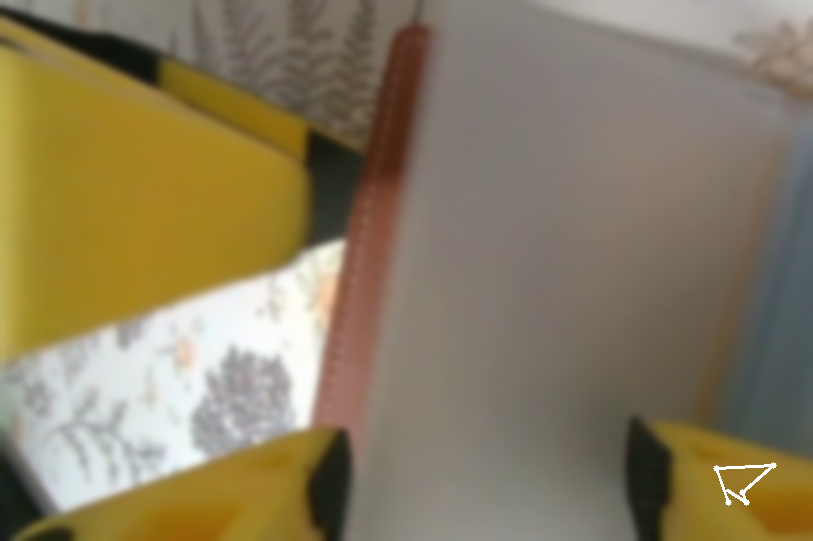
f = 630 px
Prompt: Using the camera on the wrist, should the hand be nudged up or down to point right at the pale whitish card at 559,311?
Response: up

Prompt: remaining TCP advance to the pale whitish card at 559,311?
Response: around 0.8 inches

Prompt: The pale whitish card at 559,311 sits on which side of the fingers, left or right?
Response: right

